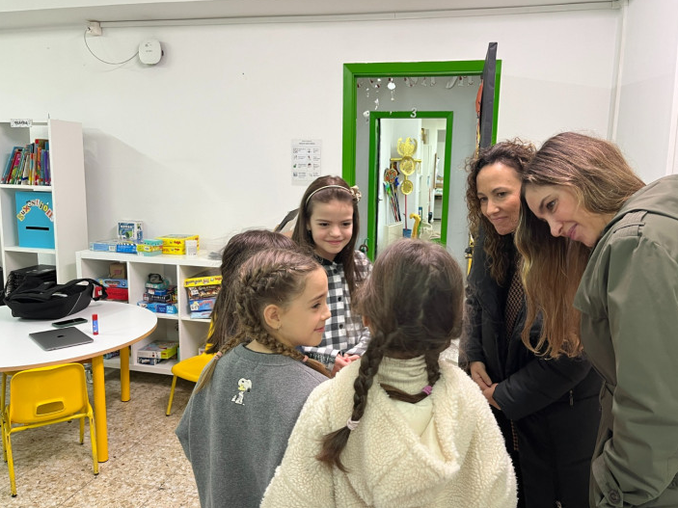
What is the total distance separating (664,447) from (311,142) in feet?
10.2

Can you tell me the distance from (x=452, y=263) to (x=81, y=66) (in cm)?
406

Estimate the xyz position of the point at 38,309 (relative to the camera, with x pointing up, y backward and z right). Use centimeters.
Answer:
(-30, -282, -163)

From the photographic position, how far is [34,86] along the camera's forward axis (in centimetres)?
416

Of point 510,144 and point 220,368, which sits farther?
point 510,144

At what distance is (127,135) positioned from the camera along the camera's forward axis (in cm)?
402

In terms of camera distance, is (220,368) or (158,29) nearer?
(220,368)

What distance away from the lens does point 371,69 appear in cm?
348

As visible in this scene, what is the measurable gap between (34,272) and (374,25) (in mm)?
2903

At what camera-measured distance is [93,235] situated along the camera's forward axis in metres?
4.22

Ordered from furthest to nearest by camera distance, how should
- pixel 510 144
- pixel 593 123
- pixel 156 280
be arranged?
pixel 156 280 > pixel 593 123 > pixel 510 144

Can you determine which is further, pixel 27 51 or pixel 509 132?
pixel 27 51

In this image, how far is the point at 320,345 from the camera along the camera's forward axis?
5.66 feet

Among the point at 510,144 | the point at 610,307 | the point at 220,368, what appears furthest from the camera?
the point at 510,144

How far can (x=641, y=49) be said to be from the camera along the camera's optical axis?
282cm

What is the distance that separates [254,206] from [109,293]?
4.06 feet

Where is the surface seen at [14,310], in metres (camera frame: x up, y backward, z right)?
(-0.31, -2.82, -1.76)

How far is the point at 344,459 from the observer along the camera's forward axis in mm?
933

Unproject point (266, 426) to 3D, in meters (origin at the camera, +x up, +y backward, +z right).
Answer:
(-0.36, -1.09, -0.15)

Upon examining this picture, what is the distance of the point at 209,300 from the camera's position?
3.57 m

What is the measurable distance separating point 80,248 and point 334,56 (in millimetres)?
2409

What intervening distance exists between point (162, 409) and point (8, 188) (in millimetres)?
2096

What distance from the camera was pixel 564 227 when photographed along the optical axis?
1.14 m
